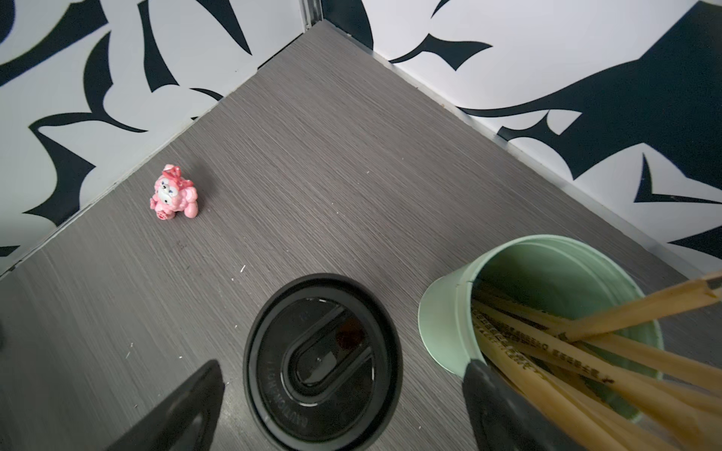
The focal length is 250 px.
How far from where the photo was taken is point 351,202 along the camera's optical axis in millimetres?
355

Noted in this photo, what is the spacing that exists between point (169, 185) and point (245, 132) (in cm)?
13.6

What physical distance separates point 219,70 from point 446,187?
1.468 ft

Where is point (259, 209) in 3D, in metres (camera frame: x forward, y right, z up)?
(0.361, -0.126, 0.023)

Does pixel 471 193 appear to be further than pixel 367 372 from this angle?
Yes

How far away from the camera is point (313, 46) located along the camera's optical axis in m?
0.457

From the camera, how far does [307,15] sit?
0.495m

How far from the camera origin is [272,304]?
143mm

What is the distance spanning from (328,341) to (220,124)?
0.403 meters

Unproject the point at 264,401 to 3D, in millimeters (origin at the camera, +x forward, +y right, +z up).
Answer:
(126, -42, -81)

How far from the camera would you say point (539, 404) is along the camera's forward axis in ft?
0.437

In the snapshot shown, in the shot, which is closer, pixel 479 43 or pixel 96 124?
pixel 479 43

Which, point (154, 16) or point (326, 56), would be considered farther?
point (326, 56)

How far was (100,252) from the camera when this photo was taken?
359 mm

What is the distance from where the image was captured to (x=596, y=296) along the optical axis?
0.571 ft

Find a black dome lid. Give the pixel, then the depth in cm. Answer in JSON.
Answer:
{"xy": [322, 361], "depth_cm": 13.2}

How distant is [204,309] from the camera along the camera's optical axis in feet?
1.058

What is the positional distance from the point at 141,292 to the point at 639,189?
0.640 m
